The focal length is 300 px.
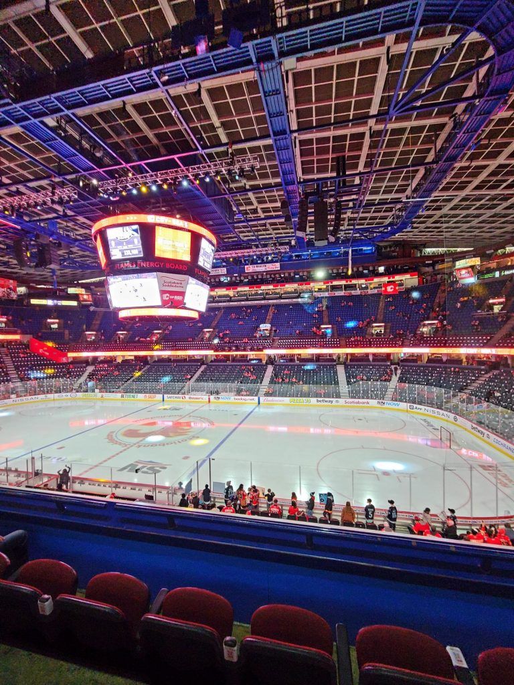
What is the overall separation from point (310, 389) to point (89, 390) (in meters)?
20.9

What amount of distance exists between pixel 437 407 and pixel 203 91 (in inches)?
741

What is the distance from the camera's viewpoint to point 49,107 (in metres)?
7.38

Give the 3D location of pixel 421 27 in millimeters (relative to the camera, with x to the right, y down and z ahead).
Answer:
(2919, -5584, 5371)

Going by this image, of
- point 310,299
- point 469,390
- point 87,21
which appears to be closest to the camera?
point 87,21

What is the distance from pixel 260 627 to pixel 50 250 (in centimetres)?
1707

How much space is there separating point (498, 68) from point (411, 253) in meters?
23.8

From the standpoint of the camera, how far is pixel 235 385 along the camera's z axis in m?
26.1

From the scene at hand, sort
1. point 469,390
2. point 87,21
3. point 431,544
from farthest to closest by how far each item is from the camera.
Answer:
point 469,390 → point 87,21 → point 431,544

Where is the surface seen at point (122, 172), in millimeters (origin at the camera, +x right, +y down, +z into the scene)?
(-4762, -6015, 10719)

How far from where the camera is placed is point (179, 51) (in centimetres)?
612

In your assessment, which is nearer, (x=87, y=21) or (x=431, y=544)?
(x=431, y=544)

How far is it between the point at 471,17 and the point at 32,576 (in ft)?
31.5

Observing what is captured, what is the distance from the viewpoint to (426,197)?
11727 millimetres

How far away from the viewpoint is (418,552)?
2.14 meters

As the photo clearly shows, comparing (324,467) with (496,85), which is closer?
(496,85)

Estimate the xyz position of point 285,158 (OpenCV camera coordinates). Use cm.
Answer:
(87, -559, 924)

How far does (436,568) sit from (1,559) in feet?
9.86

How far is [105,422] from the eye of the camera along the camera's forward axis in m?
19.2

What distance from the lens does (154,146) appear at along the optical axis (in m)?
9.66

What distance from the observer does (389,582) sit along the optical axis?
6.64 feet

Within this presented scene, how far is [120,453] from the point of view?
13086 mm

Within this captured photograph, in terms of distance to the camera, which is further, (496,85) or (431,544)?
(496,85)
